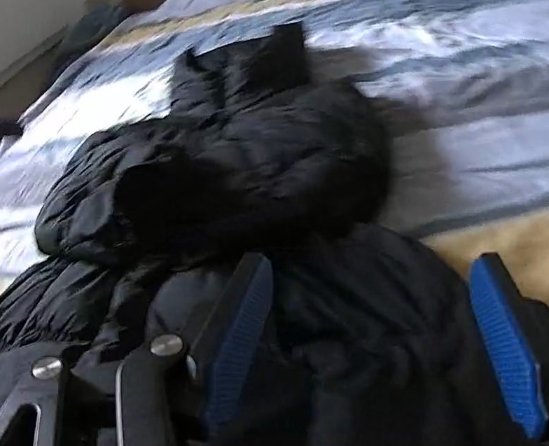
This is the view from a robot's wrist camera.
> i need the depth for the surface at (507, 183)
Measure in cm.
~44.4 centimeters
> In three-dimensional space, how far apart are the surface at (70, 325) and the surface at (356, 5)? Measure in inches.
~45.4 inches
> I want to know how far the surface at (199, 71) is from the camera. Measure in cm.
~79.2 centimeters
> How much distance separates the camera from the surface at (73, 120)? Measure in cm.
~104.4 centimeters
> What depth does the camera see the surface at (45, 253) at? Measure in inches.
~20.7 inches
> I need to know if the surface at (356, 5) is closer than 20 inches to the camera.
Nope
